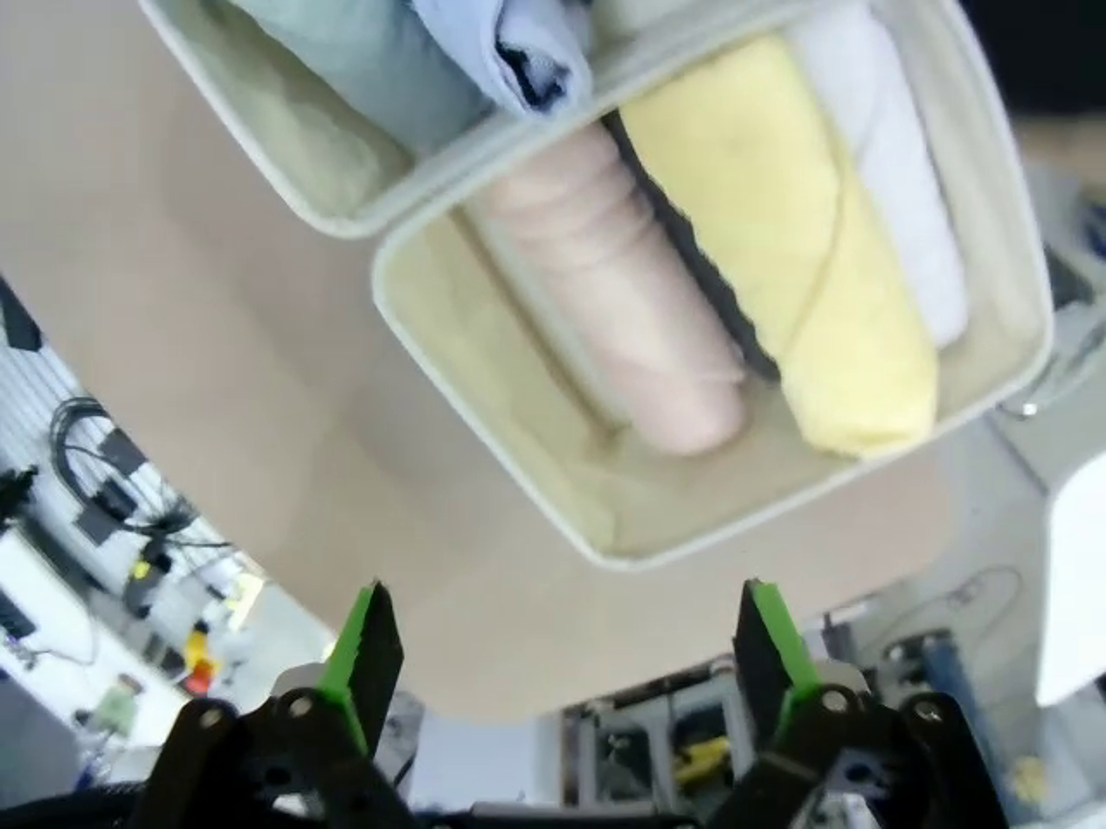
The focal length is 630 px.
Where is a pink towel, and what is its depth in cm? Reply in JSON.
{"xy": [574, 211], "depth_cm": 29.7}
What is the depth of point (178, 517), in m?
0.72
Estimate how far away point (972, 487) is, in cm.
162.5
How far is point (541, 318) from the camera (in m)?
0.40
